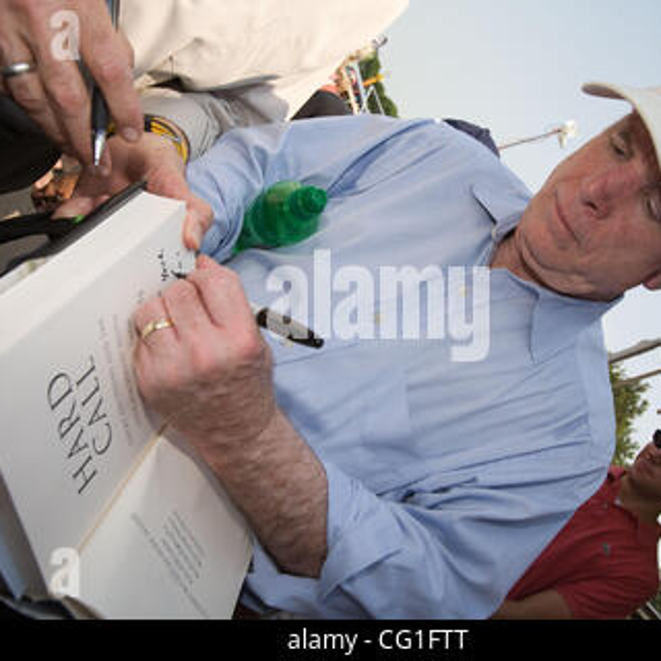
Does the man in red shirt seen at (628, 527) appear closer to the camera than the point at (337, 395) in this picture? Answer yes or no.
No.

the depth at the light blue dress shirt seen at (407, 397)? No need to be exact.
20 in.

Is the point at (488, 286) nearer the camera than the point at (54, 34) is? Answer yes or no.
No.

